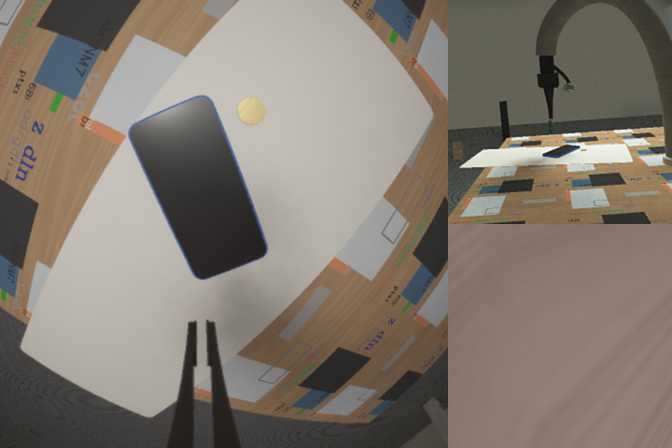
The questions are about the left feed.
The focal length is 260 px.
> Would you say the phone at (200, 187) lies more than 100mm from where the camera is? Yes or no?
yes
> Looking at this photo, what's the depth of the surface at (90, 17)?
Looks like 159mm.
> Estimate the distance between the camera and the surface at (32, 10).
Somewhere near 143mm.
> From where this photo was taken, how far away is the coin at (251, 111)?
200mm from the camera.
